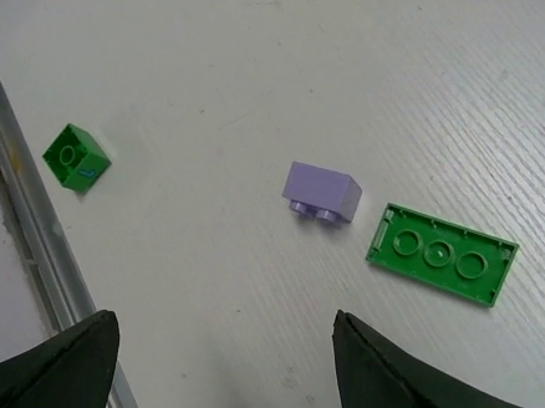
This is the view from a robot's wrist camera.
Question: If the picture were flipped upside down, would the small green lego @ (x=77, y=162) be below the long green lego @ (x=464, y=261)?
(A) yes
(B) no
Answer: (A)

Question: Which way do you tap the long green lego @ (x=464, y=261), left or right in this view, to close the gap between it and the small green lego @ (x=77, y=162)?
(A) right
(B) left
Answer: (B)

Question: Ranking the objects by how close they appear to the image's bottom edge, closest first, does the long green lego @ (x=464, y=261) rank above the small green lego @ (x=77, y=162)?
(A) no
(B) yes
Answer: (B)

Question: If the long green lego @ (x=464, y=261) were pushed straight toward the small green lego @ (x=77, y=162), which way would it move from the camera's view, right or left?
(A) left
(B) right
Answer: (A)

